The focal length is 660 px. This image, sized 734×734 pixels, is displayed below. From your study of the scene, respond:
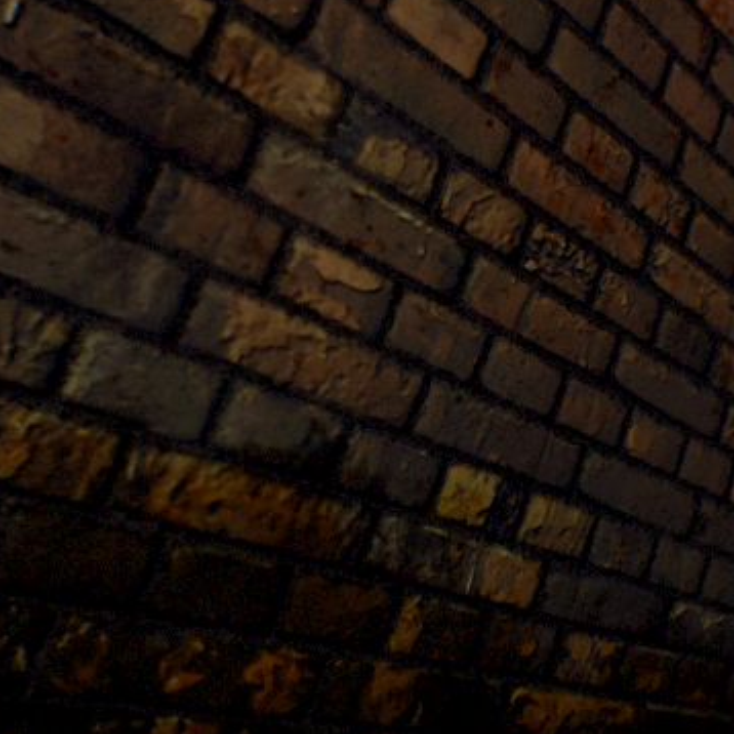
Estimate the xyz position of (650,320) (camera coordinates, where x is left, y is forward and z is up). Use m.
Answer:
(-0.47, 1.05, 0.08)

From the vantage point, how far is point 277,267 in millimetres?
773

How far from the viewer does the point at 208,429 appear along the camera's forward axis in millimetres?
751

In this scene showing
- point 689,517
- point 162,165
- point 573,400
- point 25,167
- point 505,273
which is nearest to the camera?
point 25,167

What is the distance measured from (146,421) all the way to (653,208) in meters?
0.83

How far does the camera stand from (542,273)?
3.09 feet

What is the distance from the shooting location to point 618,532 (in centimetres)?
104

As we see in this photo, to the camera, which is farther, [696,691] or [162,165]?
[696,691]

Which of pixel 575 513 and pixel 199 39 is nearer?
pixel 199 39

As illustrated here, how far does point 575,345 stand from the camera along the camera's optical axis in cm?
98

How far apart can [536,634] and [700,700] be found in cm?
46

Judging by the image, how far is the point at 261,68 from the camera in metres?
0.75

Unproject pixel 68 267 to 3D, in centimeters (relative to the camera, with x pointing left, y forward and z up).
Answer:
(29, 68, 10)

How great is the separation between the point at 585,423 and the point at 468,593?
1.03 ft

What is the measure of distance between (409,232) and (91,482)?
46cm

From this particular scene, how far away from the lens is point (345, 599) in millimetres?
835

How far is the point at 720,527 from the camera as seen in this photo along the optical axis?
1159 millimetres

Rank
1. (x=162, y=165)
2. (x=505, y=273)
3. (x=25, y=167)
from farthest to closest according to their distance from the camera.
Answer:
1. (x=505, y=273)
2. (x=162, y=165)
3. (x=25, y=167)

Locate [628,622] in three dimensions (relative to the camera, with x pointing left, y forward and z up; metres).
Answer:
(-0.44, 1.06, -0.43)

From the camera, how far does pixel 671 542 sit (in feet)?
3.61

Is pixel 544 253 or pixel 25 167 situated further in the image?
pixel 544 253

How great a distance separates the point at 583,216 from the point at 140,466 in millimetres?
702

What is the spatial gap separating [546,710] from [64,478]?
776 millimetres
